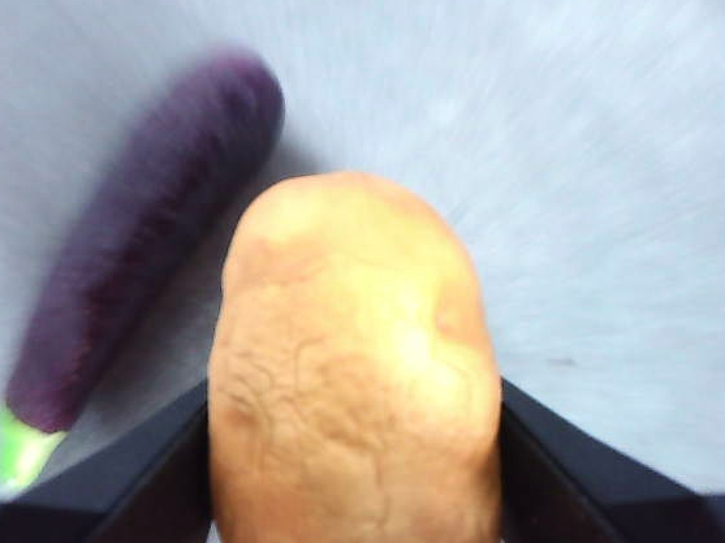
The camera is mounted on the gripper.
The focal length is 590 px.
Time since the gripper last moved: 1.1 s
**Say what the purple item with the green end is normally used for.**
Cooking and eating

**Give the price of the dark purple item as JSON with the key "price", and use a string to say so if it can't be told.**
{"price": "can't tell from the photo"}

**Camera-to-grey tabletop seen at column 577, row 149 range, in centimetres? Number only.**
23.1

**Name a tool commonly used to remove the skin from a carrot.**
A vegetable peeler

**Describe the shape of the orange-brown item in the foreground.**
Rounded oval

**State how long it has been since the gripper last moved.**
1.1 s

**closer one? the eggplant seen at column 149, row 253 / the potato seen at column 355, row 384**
potato

